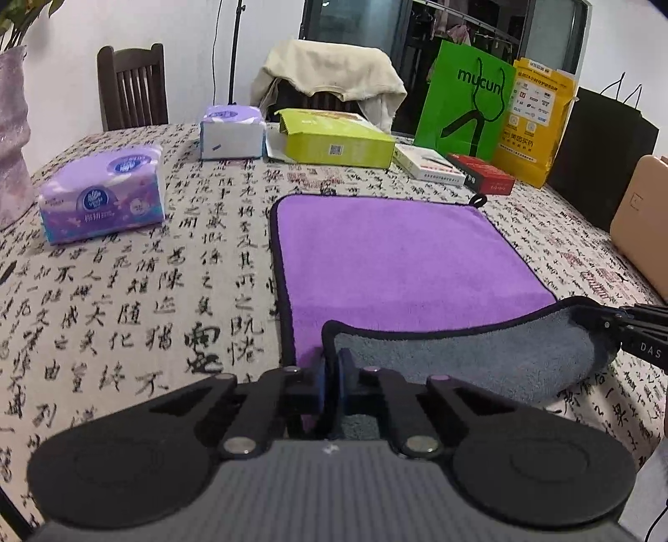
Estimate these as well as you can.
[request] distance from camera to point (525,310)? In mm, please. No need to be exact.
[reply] Roughly 252 mm.
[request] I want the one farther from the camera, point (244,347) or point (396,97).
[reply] Point (396,97).
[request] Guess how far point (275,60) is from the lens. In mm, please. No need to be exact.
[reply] Maybe 1050 mm.
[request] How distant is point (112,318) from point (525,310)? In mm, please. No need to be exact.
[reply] Around 348 mm, point to point.
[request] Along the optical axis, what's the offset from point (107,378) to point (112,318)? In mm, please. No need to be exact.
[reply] 34 mm behind.
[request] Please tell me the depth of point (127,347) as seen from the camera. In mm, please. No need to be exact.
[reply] It's roughly 170 mm from the lens.
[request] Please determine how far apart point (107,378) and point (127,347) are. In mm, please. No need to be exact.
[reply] Close to 26 mm.
